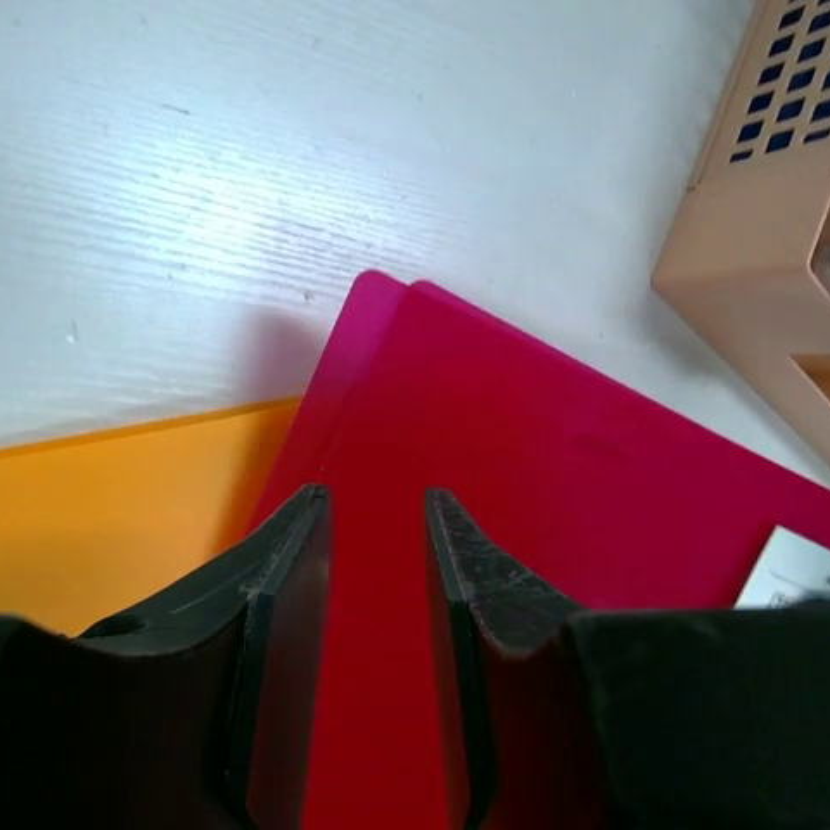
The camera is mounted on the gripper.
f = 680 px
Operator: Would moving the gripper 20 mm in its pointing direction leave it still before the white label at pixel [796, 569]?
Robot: yes
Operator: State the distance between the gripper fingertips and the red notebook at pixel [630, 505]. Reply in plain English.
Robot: Around 140 mm, I'd say.
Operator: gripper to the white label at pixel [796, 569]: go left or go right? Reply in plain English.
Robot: For the white label at pixel [796, 569], it's right.
